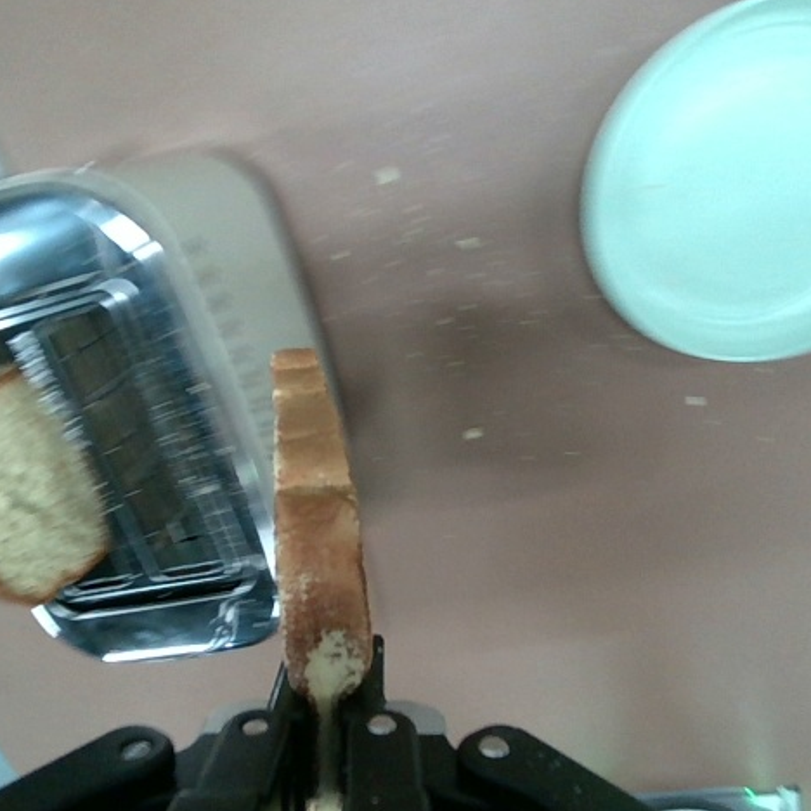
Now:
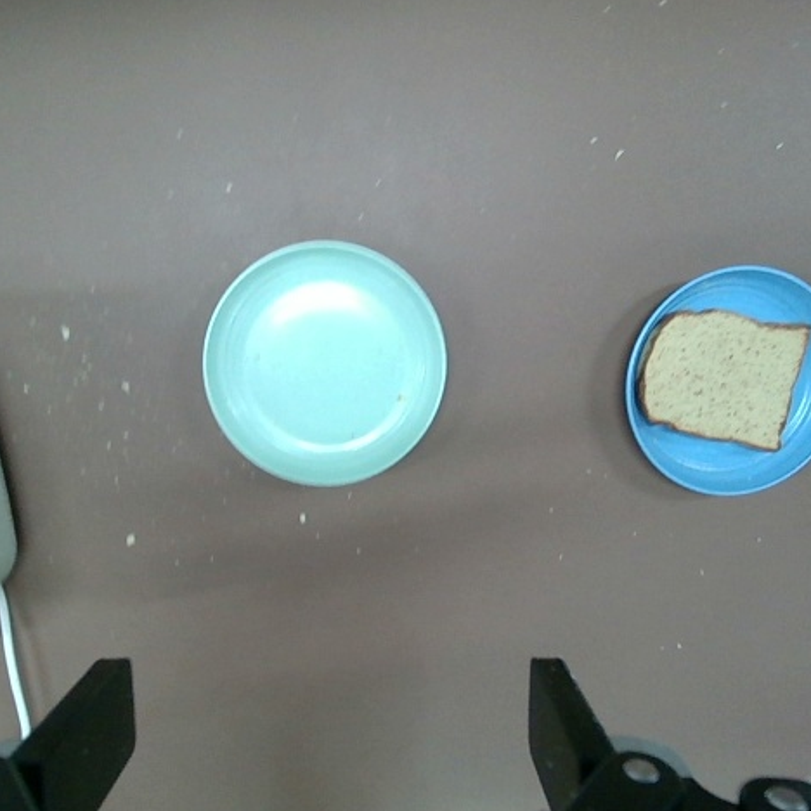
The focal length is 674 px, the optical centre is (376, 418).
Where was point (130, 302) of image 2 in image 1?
[474, 121]
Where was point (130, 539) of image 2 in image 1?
[471, 433]
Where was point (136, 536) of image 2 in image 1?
[477, 429]
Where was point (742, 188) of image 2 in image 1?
out of view
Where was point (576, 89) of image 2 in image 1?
out of view
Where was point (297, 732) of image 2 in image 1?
[660, 640]
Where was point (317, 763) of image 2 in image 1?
[681, 671]
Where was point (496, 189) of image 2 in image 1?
out of view
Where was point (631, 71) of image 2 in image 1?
out of view
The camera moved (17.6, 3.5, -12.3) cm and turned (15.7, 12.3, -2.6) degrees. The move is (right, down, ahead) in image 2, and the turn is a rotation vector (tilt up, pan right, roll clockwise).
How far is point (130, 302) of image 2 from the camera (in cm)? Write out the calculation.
Match in image 1: (474, 121)
Lens distortion: small
Without the rotation = (474, 121) rotated by (-15.7, -12.3, 2.6) degrees = (334, 326)
Disparity in x = 334 - 130 = 204 px
Pixels from centre = 334 - 376 = -42 px
Depth = (focal length · move right - pixels from centre · move ahead) / disparity = (674 · 17.6 - (-42) · (-12.3)) / 204 = (11862.4 - 516.6) / 204 = 11345.8 / 204 = 55.6 cm
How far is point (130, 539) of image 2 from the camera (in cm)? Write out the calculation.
Match in image 1: (471, 433)
Lens distortion: small
Without the rotation = (471, 433) rotated by (-15.7, -12.3, 2.6) degrees = (321, 625)
Disparity in x = 321 - 130 = 191 px
Pixels from centre = 321 - 376 = -55 px
Depth = (focal length · move right - pixels from centre · move ahead) / disparity = (674 · 17.6 - (-55) · (-12.3)) / 191 = (11862.4 - 676.5) / 191 = 11185.9 / 191 = 58.6 cm
